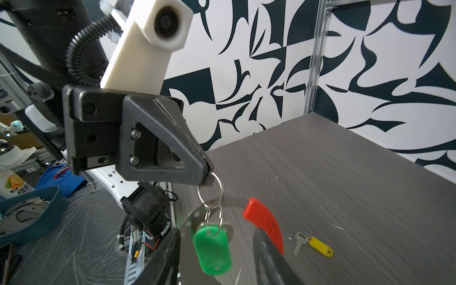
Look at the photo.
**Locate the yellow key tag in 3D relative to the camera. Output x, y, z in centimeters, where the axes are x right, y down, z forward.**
(22.1, 20.7, 35.6)

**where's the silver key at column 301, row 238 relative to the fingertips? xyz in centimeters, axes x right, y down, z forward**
(19.8, 15.5, 27.8)

